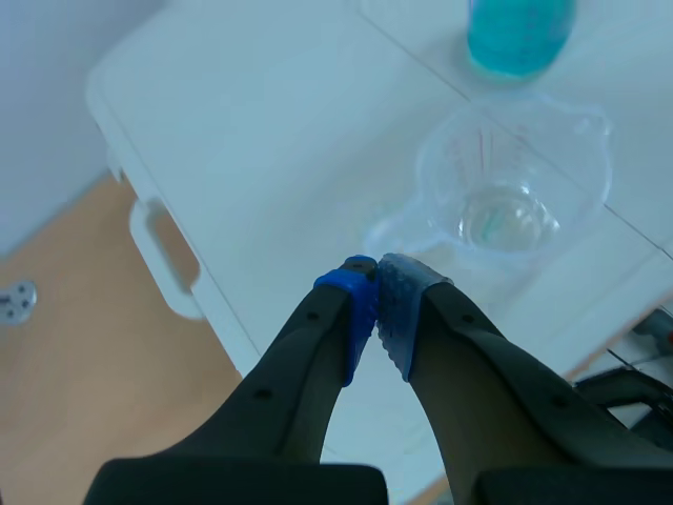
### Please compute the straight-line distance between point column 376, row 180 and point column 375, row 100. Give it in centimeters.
8.0 cm.

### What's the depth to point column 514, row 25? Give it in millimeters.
301 mm.

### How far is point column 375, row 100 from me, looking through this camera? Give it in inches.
14.4 in.

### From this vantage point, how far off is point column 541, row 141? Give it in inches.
12.4 in.

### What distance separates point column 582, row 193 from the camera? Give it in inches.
11.6 in.

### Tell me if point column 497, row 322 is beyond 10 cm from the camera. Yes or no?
Yes.

